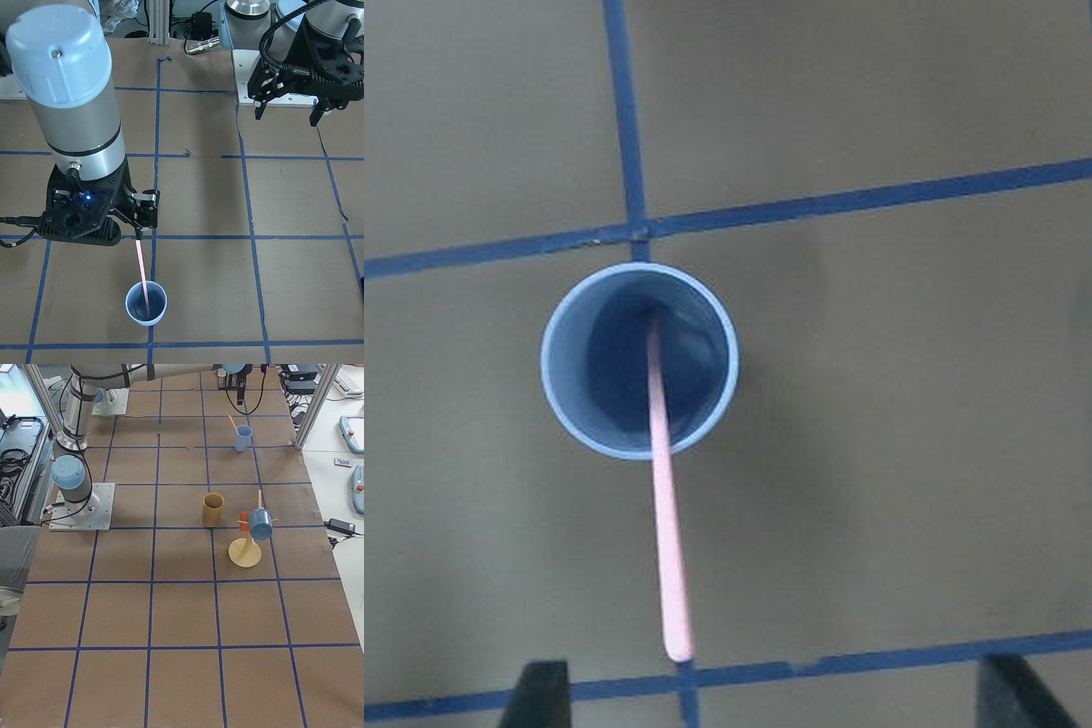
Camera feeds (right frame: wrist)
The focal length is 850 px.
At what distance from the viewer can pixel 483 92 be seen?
0.442 meters

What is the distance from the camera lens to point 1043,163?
0.431 m

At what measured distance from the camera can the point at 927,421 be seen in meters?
0.438

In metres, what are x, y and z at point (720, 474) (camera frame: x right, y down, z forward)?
(-0.004, 0.058, 0.444)

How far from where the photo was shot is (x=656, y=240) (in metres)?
0.441

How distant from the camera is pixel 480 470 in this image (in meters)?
0.449

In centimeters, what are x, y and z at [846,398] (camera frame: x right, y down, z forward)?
(6.1, 1.8, 44.0)

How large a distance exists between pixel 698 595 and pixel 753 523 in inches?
1.90

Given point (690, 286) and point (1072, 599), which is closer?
point (690, 286)

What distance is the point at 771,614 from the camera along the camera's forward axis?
1.461 ft

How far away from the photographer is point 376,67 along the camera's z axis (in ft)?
1.455

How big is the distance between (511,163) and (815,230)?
16.2 centimetres

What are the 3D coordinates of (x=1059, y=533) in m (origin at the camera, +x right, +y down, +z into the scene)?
(0.170, 0.087, 0.437)

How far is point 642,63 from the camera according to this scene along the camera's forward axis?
0.438 metres

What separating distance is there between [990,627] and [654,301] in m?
0.241

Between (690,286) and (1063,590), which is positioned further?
(1063,590)

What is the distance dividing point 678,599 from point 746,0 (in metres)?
0.296

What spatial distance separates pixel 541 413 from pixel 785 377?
12.9cm

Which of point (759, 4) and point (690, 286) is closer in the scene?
point (690, 286)

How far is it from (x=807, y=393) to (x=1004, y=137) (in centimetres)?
16.2

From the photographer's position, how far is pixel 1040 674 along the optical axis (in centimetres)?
44.0
